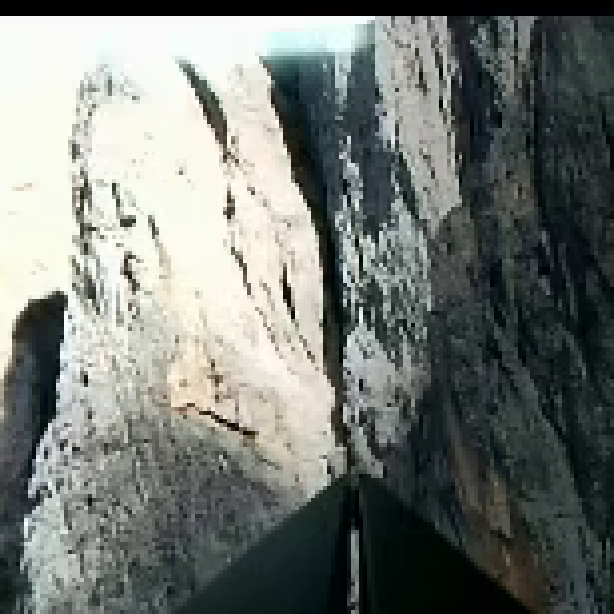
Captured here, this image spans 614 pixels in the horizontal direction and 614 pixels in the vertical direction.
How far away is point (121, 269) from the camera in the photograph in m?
0.417

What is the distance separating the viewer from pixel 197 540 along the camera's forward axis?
417 millimetres

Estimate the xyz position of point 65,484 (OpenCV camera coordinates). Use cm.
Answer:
(-10.1, 7.4, 39.9)

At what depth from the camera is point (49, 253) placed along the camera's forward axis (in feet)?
1.336

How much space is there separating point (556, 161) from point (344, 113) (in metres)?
0.120

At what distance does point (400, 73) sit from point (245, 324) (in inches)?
5.82

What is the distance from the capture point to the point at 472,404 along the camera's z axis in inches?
18.64

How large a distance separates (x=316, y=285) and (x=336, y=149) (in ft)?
0.216

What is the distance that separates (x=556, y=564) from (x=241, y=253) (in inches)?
8.92

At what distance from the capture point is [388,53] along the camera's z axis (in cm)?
47.3

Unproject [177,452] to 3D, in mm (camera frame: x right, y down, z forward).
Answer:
(-57, 64, 417)

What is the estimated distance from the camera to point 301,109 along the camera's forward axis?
0.454 m

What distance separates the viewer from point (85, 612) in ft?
1.302

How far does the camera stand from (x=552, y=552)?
48.2 cm

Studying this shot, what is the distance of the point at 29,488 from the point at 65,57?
182 mm

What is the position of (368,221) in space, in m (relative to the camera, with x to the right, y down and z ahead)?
(0.030, -0.041, 0.462)

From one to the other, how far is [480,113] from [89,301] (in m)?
0.218

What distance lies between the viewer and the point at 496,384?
479mm
